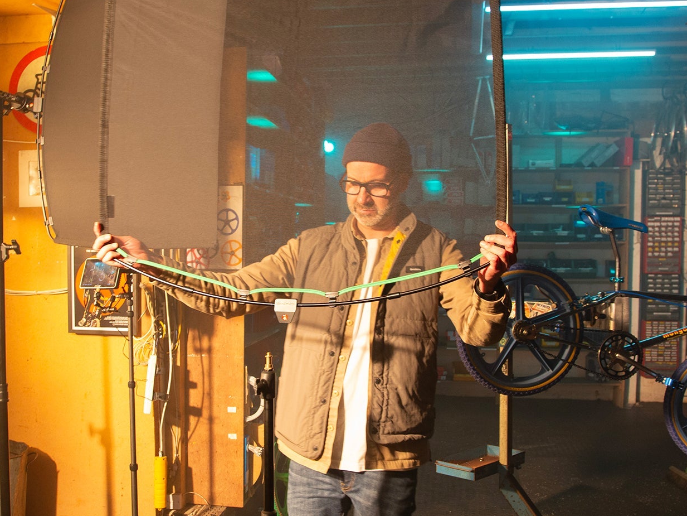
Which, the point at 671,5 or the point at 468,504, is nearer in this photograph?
the point at 468,504

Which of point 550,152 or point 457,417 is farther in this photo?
point 550,152

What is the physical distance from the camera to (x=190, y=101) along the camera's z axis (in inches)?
55.3

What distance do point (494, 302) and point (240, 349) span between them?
1.66 meters

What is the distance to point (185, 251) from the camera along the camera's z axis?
1458 millimetres

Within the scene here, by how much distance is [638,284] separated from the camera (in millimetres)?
6208

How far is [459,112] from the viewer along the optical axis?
1.29 metres

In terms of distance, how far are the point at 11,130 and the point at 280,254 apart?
6.78ft

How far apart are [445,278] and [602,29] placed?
4.85 metres

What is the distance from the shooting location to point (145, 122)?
4.74 ft

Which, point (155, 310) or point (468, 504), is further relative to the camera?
point (468, 504)

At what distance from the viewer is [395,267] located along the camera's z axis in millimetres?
1374

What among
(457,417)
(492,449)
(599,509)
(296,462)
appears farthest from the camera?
(457,417)

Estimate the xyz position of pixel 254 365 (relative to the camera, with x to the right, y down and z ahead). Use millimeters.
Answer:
(-486, 582, 3257)

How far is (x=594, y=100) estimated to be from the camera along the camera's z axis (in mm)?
6714

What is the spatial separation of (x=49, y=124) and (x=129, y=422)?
1.68 m

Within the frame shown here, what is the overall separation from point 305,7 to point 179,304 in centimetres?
179

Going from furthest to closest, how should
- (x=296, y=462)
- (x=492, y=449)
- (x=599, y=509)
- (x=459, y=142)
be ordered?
1. (x=599, y=509)
2. (x=492, y=449)
3. (x=296, y=462)
4. (x=459, y=142)

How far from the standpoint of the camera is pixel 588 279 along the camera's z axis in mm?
6384

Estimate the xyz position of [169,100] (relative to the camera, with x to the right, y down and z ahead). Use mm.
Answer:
(-416, -375, 1421)

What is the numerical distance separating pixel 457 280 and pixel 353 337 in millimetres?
341

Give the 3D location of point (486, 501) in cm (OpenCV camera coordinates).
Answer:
(86, 148, 376)

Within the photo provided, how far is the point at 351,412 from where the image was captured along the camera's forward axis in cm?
164
